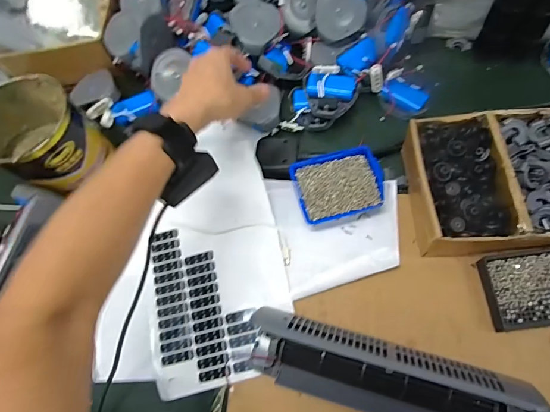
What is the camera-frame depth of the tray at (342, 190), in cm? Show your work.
Edge pixels: (297, 196), (383, 172)
Real span parallel to the image plane ≈ 11.7 cm
Span in the image = sqrt((383 - 297)^2 + (196 - 172)^2) = 89 px
Focal length ≈ 350 px
Depth = focal length * real span / span in the image = 350 * 11.7 / 89 = 46.0 cm
